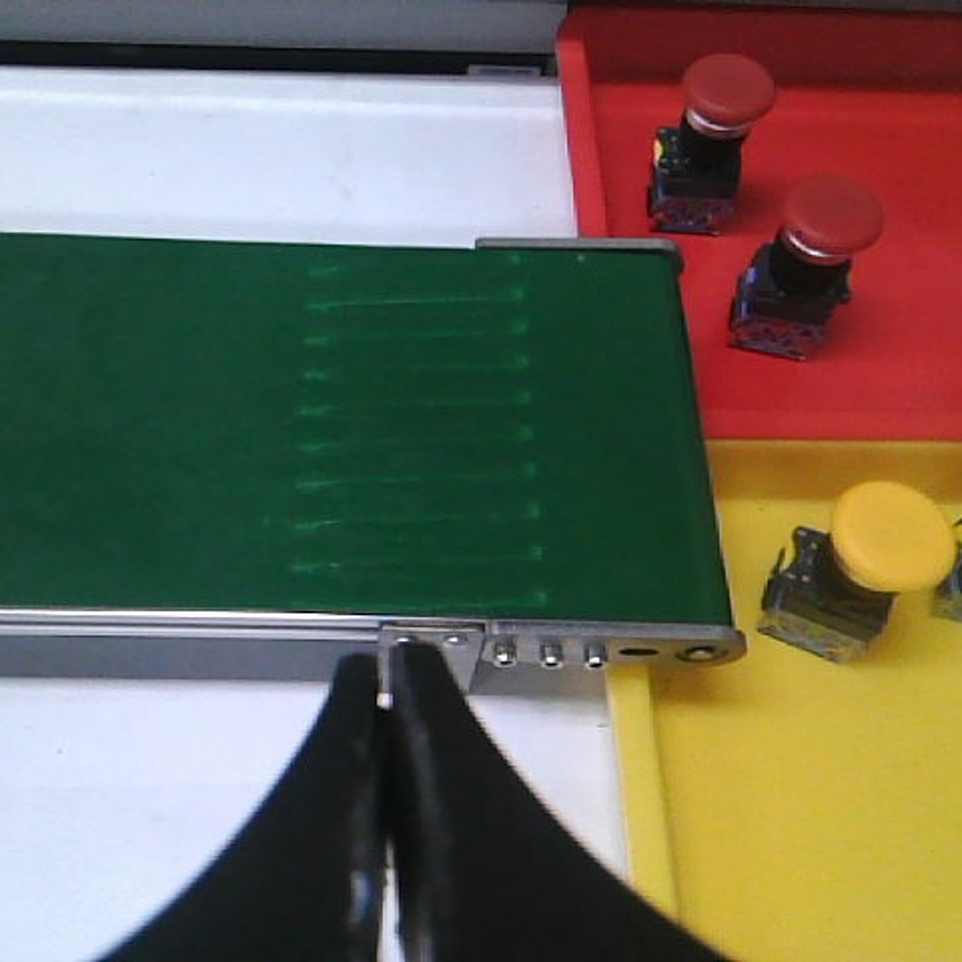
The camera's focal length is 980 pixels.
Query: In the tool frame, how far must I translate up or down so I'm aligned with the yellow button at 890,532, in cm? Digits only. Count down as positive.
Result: 5.6
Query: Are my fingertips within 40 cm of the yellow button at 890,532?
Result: yes
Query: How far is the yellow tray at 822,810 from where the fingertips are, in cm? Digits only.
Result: 27.6
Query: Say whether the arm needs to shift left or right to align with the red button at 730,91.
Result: right
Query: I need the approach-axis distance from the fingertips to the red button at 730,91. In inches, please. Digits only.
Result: 12.8
